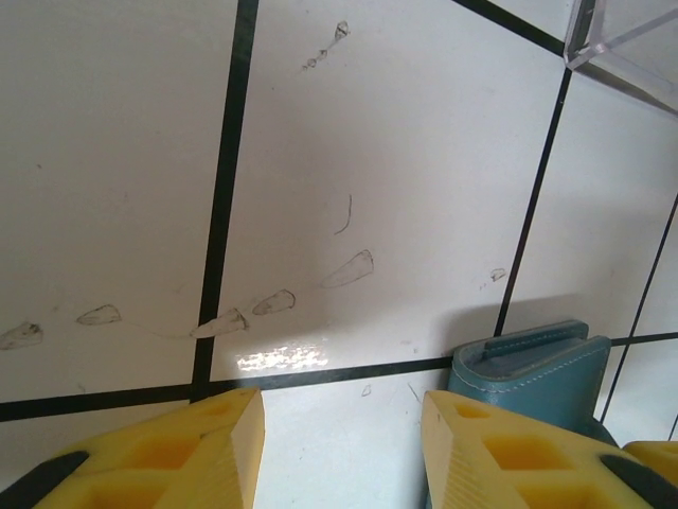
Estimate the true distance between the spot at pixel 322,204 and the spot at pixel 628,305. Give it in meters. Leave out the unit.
0.166

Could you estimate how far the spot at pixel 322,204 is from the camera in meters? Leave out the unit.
0.098

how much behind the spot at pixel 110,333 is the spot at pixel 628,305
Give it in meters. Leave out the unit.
0.106

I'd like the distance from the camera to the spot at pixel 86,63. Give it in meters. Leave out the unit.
0.069

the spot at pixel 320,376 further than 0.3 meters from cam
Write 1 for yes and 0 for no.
0

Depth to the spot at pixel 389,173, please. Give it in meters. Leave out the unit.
0.105

